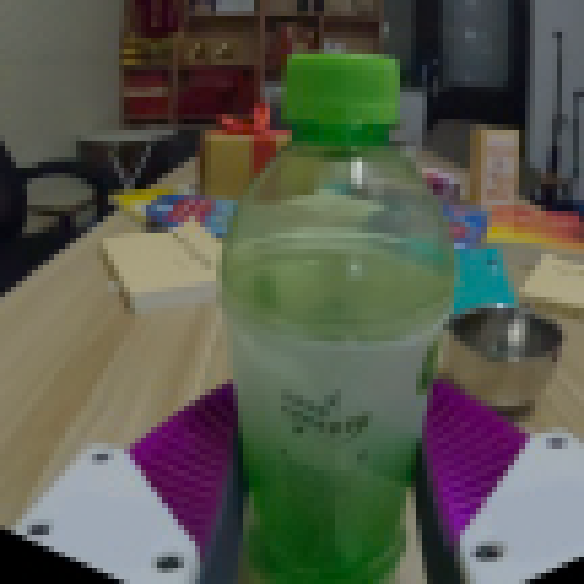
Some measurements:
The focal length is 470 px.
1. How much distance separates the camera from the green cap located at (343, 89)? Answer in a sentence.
The depth is 89 mm.
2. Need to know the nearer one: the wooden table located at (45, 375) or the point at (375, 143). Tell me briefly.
Looks like the point at (375, 143).
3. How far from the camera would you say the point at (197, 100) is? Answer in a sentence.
That's 3015 mm.
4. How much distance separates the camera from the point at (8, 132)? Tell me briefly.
About 1796 mm from the camera.
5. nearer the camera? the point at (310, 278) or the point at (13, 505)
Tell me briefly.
The point at (310, 278).
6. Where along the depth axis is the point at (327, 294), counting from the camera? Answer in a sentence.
The depth is 88 mm.
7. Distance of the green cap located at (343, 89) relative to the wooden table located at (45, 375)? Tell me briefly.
Somewhere around 327 mm.
